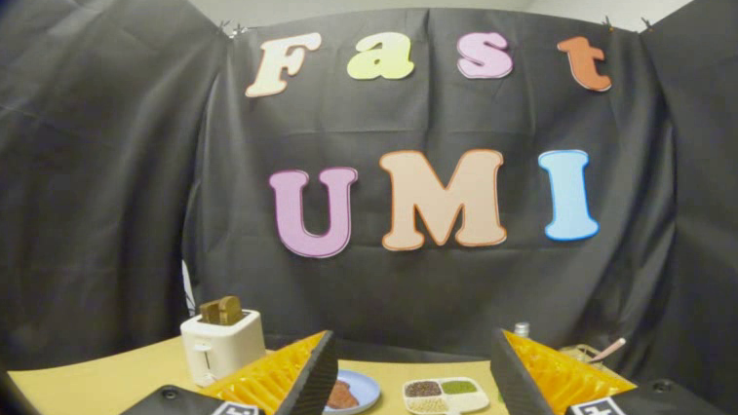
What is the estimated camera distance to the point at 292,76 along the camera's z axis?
3.765 feet

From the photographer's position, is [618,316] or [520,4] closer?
[618,316]

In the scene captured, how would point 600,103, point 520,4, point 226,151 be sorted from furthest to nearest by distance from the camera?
point 520,4
point 226,151
point 600,103

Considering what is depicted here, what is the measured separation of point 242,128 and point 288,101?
0.218 m

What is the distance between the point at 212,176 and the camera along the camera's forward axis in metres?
1.149

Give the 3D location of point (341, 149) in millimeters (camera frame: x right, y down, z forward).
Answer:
(-93, -215, 1024)

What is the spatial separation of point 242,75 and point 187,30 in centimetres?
47.1

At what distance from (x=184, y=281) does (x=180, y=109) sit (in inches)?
31.45

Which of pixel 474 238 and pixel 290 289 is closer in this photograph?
pixel 474 238

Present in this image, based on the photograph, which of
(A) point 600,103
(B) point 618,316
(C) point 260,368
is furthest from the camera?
(A) point 600,103

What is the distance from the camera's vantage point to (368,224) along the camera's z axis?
96.0 cm

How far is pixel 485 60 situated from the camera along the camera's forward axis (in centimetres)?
94.9

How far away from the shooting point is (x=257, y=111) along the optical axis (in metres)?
1.156

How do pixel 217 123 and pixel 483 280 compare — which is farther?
pixel 217 123

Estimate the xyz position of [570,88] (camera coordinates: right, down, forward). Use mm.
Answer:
(663, -476, 851)

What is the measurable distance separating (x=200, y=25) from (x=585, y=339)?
2188mm

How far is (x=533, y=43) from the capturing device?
0.912m

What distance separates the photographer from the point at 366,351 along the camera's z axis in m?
0.930

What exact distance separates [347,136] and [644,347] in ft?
4.209

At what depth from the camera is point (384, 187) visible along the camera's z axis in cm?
96.3

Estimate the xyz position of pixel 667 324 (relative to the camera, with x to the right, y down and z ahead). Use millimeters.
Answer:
(897, 428, 588)

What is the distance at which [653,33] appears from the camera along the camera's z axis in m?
0.676

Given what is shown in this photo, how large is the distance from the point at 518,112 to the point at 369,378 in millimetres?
946
